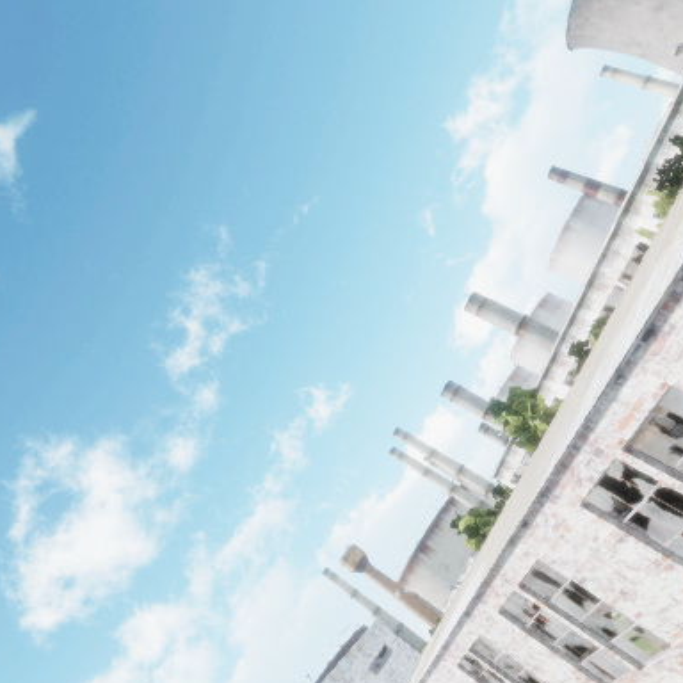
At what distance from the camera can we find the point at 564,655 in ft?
49.1

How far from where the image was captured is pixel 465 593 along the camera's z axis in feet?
67.5

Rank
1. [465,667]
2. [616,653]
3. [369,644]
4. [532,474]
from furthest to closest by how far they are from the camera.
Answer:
[369,644] > [465,667] > [532,474] > [616,653]

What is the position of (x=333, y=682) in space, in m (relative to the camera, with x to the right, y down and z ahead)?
(-0.87, 32.33, 51.40)

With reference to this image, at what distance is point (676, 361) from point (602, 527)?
441cm

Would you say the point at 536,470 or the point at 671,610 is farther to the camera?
the point at 536,470

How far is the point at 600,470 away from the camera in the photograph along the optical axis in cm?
1034

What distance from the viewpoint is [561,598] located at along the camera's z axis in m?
31.5

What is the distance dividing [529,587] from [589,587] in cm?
207

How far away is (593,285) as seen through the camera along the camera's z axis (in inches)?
1833

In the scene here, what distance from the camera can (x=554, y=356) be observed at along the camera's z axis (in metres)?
52.8

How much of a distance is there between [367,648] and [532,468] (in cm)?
4580

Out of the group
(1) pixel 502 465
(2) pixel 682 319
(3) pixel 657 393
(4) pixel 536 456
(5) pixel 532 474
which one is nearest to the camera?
(2) pixel 682 319

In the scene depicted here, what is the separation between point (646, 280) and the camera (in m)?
10.6

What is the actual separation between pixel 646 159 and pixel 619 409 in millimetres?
35639

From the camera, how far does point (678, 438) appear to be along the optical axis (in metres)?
26.2

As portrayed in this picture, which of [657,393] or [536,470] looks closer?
[657,393]

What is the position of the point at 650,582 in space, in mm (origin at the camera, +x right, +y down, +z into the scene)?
(6072, 4827, 11164)

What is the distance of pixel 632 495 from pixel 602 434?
65.2 ft

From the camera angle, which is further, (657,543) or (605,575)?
(605,575)

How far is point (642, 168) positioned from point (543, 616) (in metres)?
30.0

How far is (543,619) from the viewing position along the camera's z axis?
3585 centimetres

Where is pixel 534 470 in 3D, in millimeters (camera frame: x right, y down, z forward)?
(5255, 3630, 15613)
